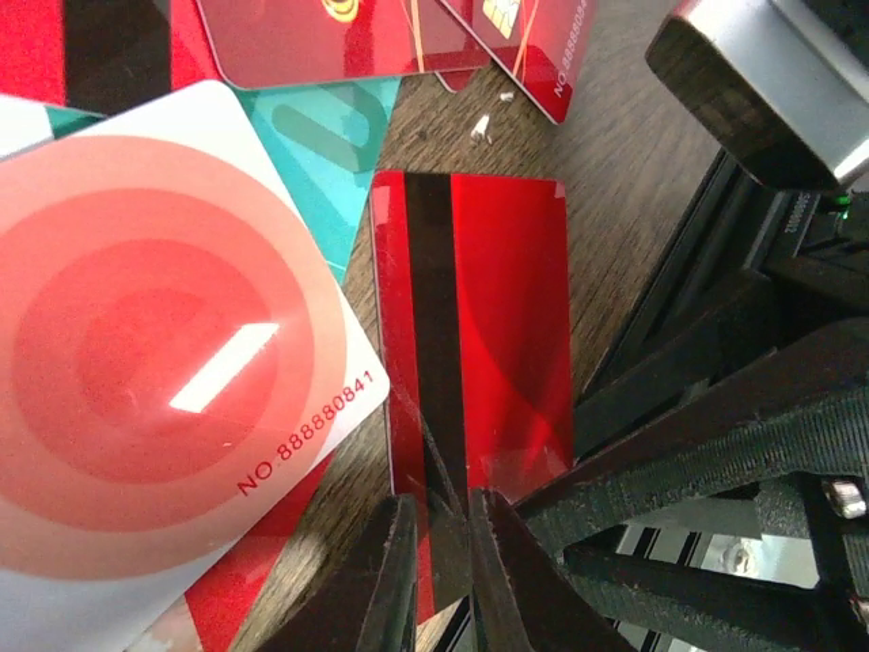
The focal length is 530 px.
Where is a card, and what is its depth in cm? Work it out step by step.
Position in the image: (182, 313)
Endpoints: (194, 86), (194, 580)
Span in pixels = 580 − 86 = 494 px
Real span ≈ 6.5 cm
Depth = focal length × real span / span in pixels = 530 × 6.5 / 494 = 7.0 cm
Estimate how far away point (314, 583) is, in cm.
8.7
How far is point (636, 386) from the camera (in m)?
0.128
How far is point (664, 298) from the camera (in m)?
0.160
